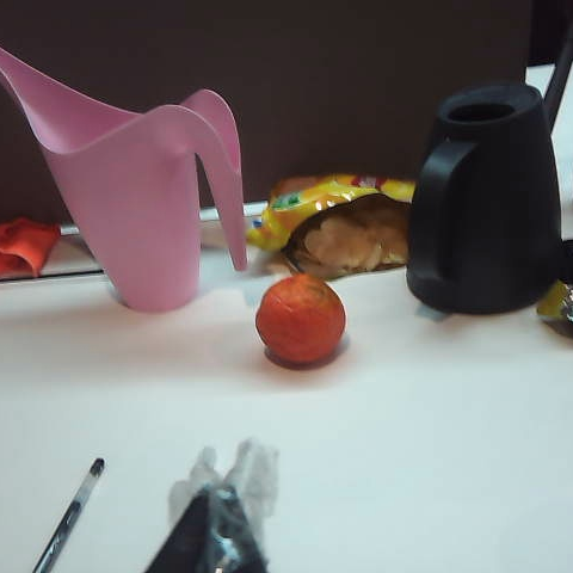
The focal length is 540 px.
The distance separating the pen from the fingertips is 30.7 centimeters.
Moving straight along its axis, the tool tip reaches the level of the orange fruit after 28.7 centimeters.
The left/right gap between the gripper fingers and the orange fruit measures 2.8 centimeters right.
